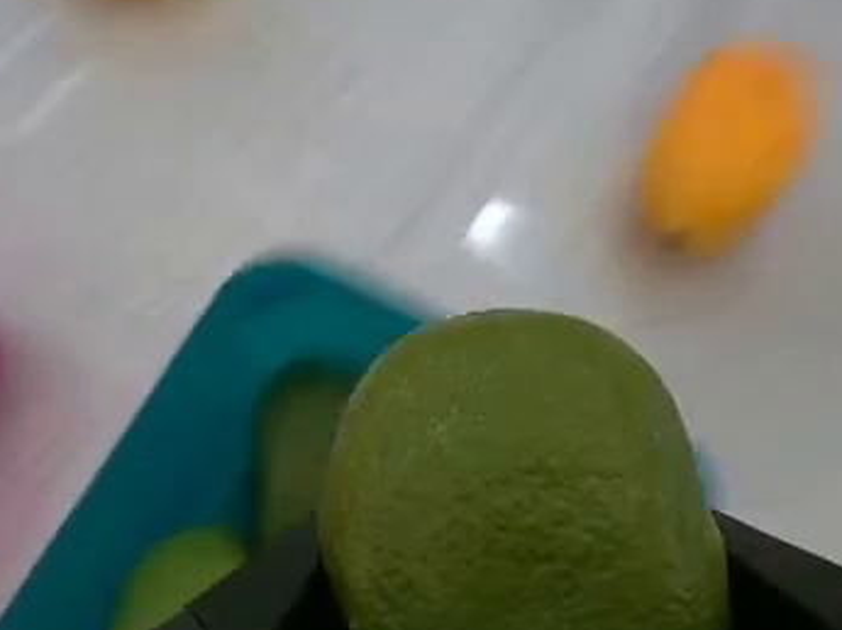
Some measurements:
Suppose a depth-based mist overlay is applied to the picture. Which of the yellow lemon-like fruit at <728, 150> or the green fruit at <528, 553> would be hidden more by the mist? The yellow lemon-like fruit
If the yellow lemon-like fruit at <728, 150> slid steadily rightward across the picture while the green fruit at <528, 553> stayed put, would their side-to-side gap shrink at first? No
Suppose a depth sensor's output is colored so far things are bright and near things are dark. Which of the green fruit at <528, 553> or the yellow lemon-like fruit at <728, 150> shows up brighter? The yellow lemon-like fruit
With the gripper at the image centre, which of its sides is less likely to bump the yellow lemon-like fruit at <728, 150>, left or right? Left
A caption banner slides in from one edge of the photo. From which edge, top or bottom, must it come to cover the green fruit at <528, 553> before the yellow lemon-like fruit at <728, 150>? Bottom
